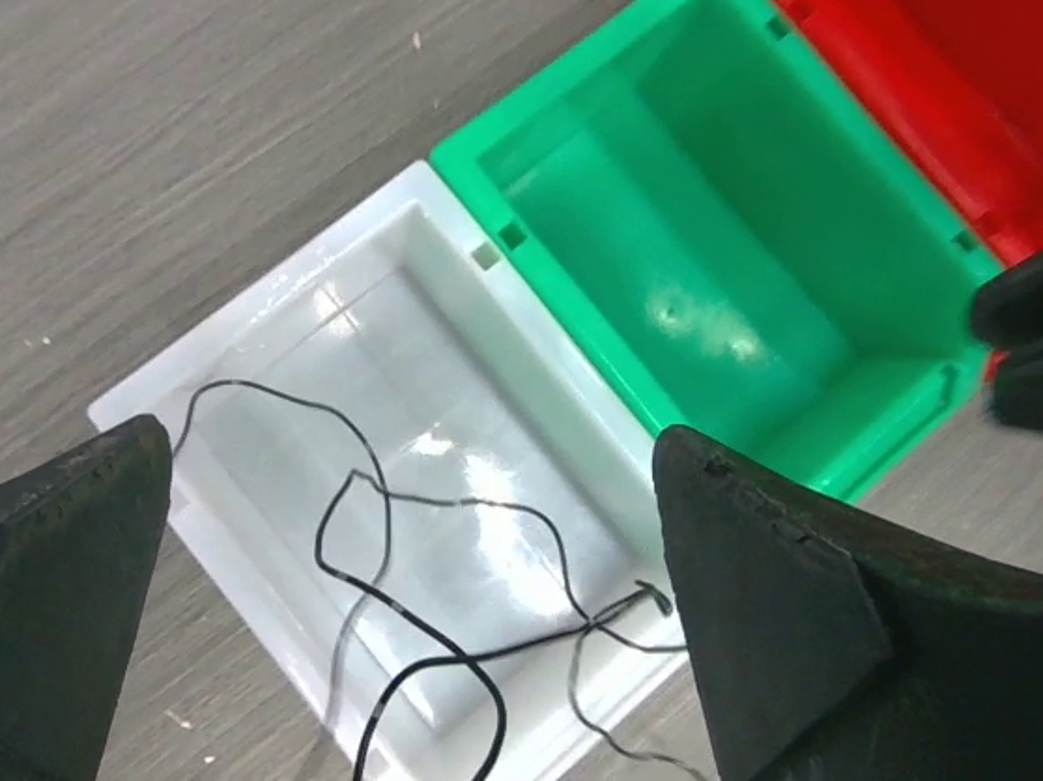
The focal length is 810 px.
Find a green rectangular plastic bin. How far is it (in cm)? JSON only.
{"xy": [739, 247], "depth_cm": 32.3}
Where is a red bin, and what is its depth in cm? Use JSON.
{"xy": [1008, 28], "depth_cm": 31.8}
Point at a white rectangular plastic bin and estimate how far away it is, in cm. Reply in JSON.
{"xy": [397, 327], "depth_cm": 30.8}
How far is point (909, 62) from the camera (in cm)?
34.1
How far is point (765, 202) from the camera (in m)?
0.306
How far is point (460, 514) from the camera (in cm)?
30.0
